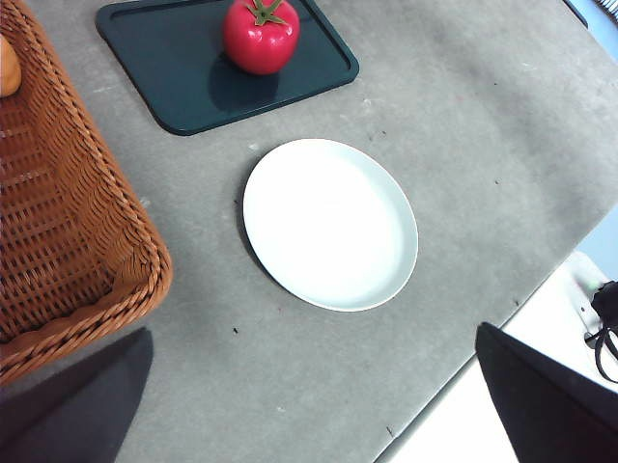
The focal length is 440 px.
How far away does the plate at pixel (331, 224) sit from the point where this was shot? 0.448 meters
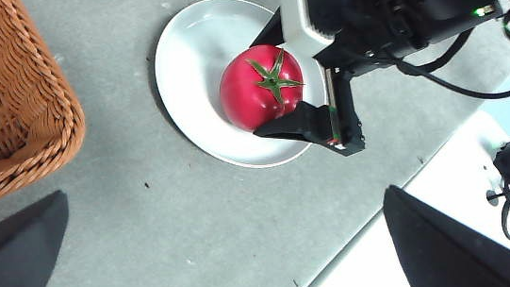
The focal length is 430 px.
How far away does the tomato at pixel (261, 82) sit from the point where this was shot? 0.371 meters
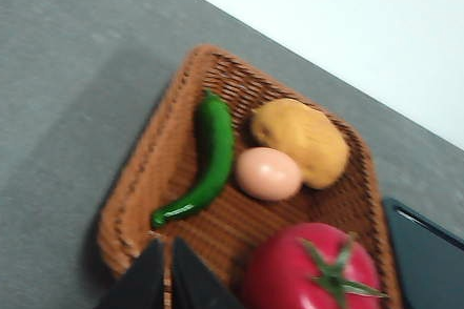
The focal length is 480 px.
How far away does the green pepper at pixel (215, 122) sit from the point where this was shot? 0.404 meters
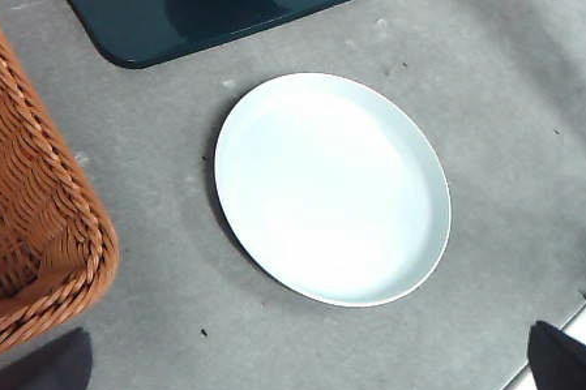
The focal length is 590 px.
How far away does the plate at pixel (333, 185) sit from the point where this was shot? 0.448 meters
